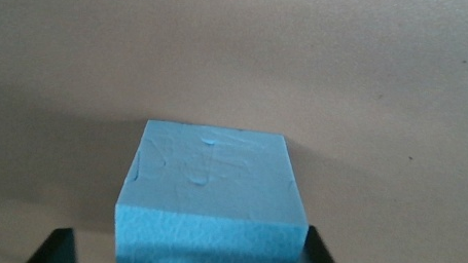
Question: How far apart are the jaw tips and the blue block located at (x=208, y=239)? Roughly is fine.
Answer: That's about 5 cm.

